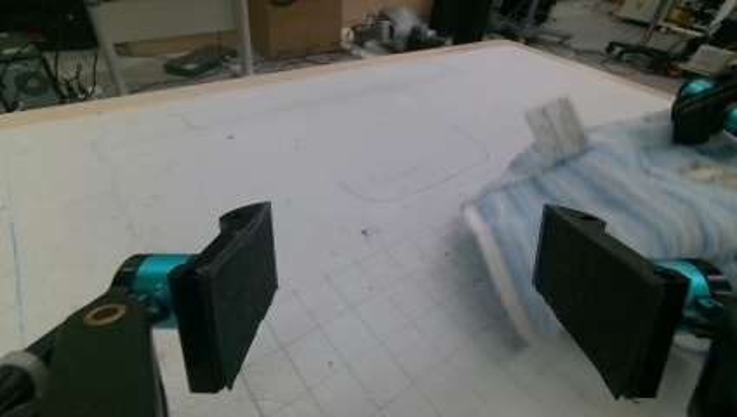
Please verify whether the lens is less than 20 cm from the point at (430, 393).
yes
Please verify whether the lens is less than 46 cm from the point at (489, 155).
yes
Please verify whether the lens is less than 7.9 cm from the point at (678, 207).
no
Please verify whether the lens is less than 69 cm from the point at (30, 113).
yes
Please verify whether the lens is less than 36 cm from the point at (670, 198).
yes
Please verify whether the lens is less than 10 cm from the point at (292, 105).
no
